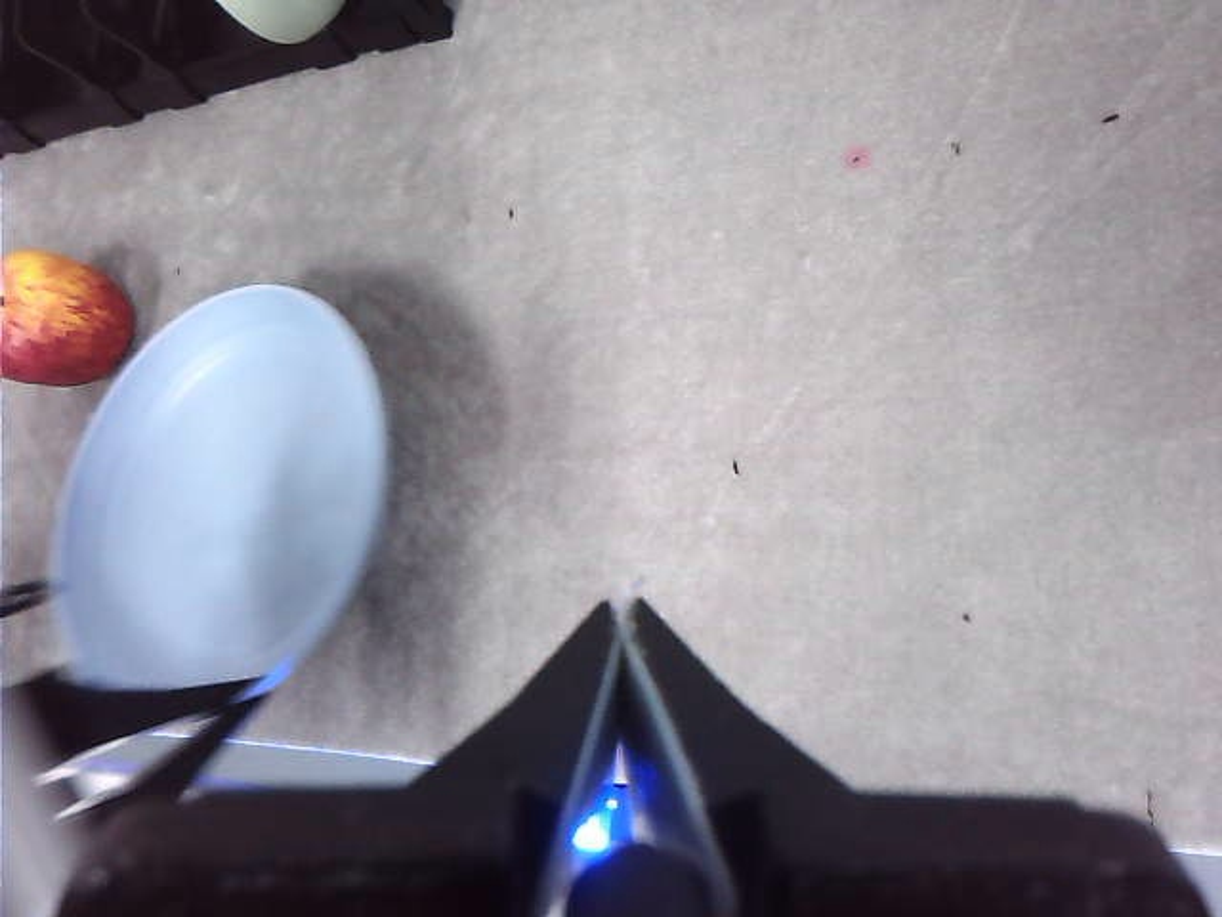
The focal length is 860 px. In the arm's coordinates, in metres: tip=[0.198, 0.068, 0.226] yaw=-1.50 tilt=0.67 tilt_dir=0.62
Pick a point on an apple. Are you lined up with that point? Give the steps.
Apple: at (63, 314)
Spot straight below the gripper: (837, 620)
Offset right in the picture ≈ -0.387 m
Offset up in the picture ≈ 0.155 m
Picture right, in the arm's axes = (cos(yaw), sin(yaw)) = (cos(-1.50), sin(-1.50)) = (0.071, -0.997)
Picture up, in the arm's axes = (-sin(yaw), cos(yaw)) = (0.997, 0.071)
Move = offset right × picture right + offset up × picture up = -0.387 × (0.071, -0.997) + 0.155 × (0.997, 0.071) = (0.127, 0.397) m
Target = tip + move = (0.198, 0.068) + (0.127, 0.397) = (0.325, 0.465) m
Distance to move = √(0.127² + 0.397²) = 0.417 m
Lined up (within 0.02 m)? 0.417 ≥ 0.02, so no
